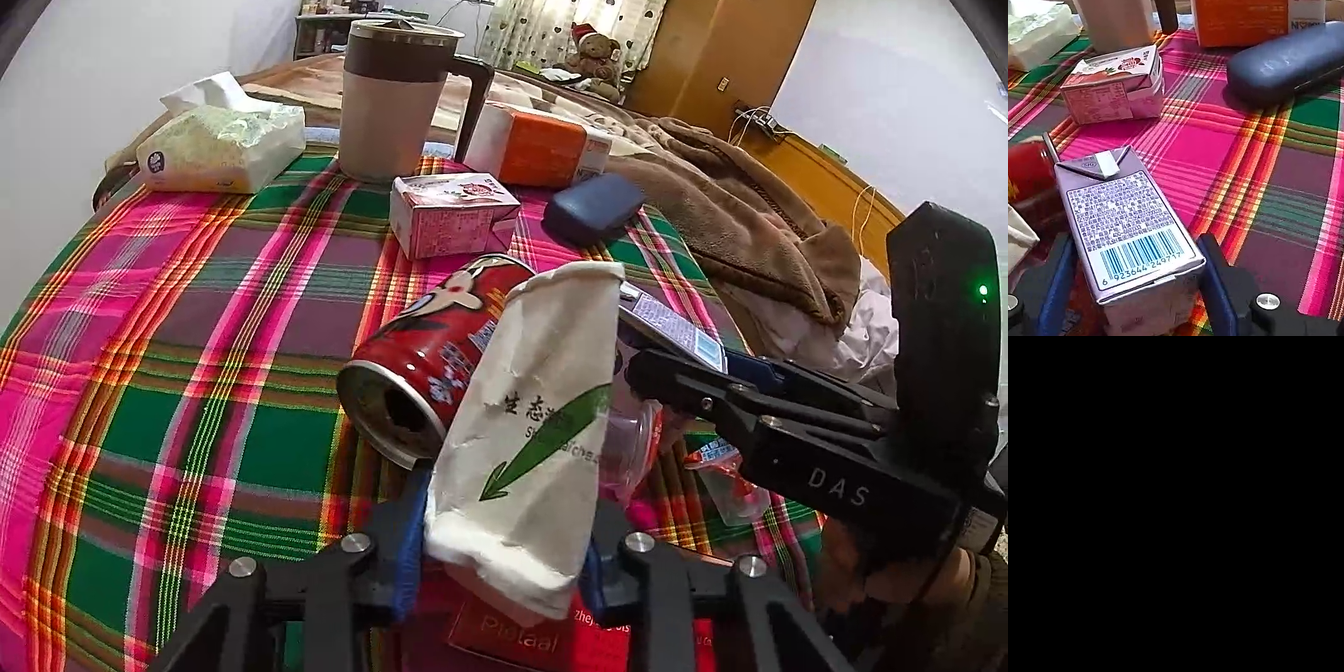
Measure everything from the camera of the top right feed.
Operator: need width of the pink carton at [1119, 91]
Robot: The width of the pink carton at [1119, 91] is 76 millimeters.
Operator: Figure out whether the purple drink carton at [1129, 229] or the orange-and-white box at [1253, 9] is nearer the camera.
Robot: Between the orange-and-white box at [1253, 9] and the purple drink carton at [1129, 229], the one more in the foreground is the purple drink carton.
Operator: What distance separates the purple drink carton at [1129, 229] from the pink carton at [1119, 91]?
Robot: As the crow flies, the purple drink carton at [1129, 229] to the pink carton at [1119, 91] is 137 millimeters.
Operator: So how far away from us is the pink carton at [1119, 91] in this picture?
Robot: The pink carton at [1119, 91] is at a depth of 220 millimeters.
